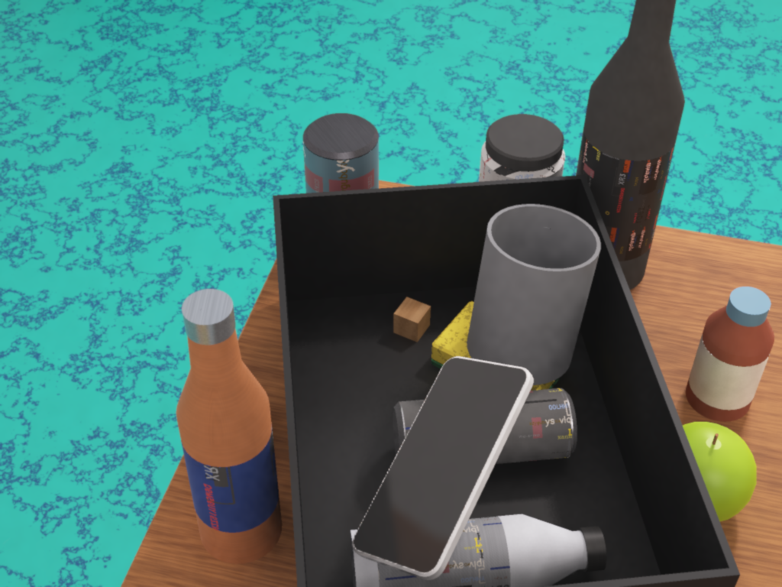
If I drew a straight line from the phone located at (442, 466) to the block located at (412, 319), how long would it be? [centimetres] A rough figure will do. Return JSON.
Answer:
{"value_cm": 22}
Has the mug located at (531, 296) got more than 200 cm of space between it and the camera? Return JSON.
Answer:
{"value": false}
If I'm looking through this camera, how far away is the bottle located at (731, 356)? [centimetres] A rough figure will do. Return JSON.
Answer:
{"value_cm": 83}
